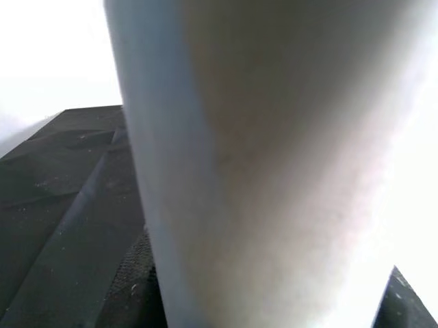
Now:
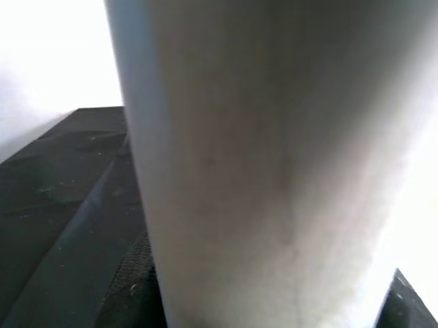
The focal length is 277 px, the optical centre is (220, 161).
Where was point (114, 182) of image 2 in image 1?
[105, 174]
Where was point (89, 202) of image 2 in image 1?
[84, 192]
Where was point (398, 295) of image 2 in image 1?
on the gripper
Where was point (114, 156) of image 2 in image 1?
[104, 151]
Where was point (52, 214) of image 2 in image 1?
[50, 205]
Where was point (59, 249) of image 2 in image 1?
[60, 232]
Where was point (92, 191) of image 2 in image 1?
[86, 183]
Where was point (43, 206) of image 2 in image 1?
[41, 198]
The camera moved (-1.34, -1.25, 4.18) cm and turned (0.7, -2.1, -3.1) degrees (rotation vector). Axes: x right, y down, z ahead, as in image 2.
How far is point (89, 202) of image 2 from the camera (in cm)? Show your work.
Same point in image 1: (84, 192)
Lens distortion: small
Corrected for the turn = (84, 192) rotated by (-0.7, 2.1, 3.1) degrees = (95, 188)
Disparity in y = 188 - 202 = -14 px
Pixels from centre = 188 - 161 = 27 px
Depth = (focal length * move down - pixels from centre * move ahead) / disparity = (277 * (-1.25) - 27 * 4.18) / (-14) = (-346.25 - 112.86) / (-14) = -459.11 / (-14) = 32.8 cm
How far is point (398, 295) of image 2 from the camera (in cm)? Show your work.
Same point in image 1: it moves with the camera, so can't triangulate
Estimated depth ~ 6.5 cm
